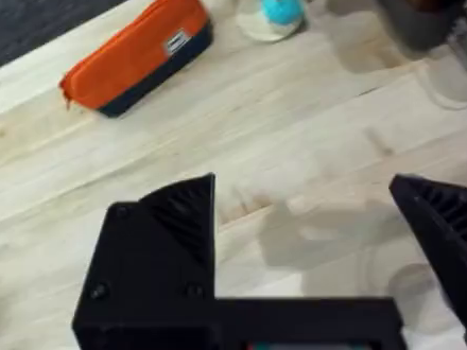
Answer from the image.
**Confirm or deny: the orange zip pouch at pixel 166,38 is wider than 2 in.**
yep

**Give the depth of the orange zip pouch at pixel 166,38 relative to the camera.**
53.7 cm

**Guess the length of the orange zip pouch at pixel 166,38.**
22.3 cm

